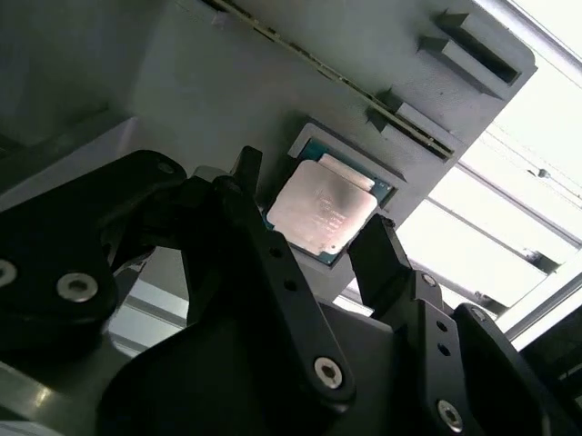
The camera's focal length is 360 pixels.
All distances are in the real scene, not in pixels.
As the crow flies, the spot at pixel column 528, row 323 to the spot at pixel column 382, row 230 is 167 mm.
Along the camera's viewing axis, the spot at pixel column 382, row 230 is 140 mm out.
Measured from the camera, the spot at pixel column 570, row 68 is 162 mm away.
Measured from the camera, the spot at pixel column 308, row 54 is 153 mm away.
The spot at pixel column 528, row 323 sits 234 mm from the camera.
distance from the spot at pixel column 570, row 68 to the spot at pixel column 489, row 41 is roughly 64 mm
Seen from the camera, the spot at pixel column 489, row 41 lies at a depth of 129 mm.
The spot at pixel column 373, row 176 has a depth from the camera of 168 mm.
